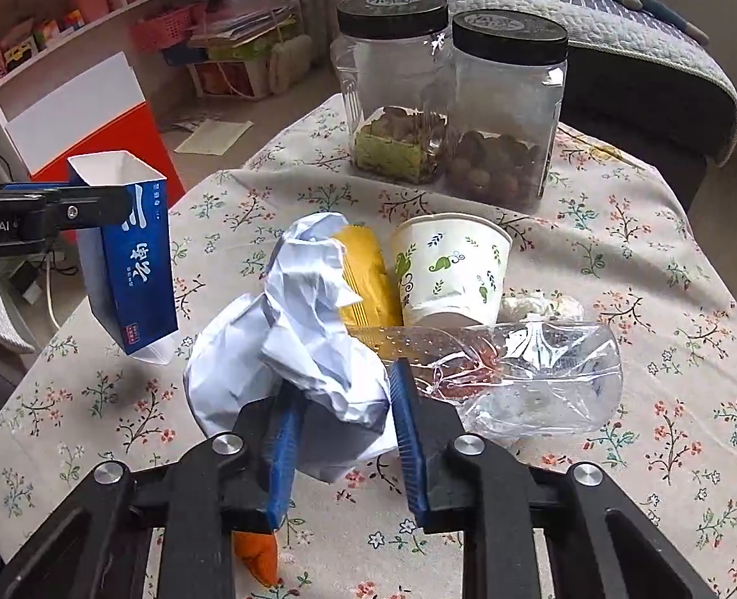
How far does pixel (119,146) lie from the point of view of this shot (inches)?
21.9
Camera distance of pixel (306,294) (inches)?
4.3
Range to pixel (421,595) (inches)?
6.5
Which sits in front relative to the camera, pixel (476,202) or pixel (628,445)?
pixel (628,445)
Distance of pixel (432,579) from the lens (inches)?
6.8
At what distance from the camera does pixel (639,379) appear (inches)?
8.8
